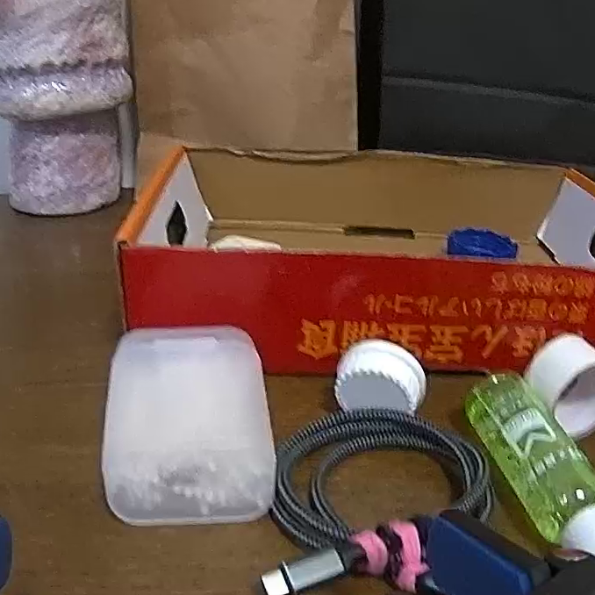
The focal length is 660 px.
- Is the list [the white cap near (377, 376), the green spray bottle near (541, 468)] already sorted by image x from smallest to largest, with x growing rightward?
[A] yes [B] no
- A
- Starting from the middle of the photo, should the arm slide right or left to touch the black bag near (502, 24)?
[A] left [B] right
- B
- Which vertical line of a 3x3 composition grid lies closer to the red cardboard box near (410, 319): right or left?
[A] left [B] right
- B
